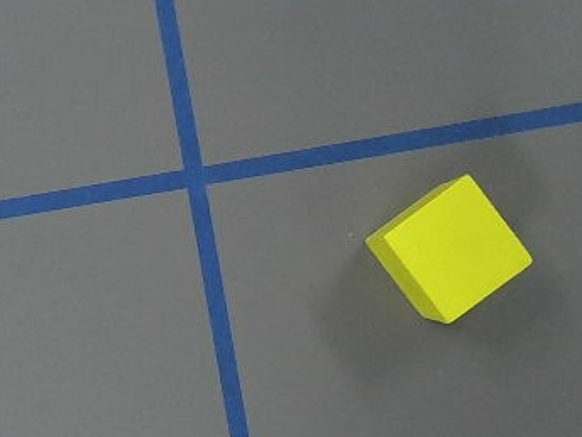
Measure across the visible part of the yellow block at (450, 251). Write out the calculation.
Actual size ≈ 5.6 cm
Endpoints: (415, 204), (485, 299)
Size in the image = √((485 - 415)² + (299 - 204)²) = 118 px
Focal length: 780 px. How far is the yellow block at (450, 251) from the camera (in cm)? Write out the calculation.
Distance = focal length × actual size / size in the image = 780 × 5.6 / 118 = 37.0 cm
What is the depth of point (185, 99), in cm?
42.5
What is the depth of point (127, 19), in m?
0.427
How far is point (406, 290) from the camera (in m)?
0.407
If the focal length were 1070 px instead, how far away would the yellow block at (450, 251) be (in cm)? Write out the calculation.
Distance = focal length × actual size / size in the image = 1070 × 5.6 / 118 = 50.8 cm
